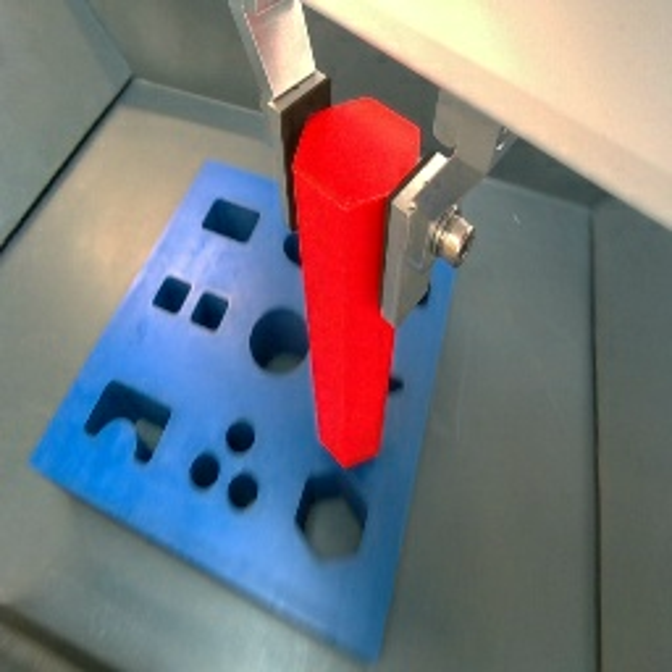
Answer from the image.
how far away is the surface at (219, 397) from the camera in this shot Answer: That's 27.3 cm.
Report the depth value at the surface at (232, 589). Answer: About 27.0 cm.
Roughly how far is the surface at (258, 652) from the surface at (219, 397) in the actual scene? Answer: Around 12.3 cm.
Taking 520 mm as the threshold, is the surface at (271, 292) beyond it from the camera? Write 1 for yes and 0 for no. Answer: 0
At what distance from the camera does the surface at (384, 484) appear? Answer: That's 25.1 cm.
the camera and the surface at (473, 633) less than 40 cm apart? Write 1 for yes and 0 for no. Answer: 1
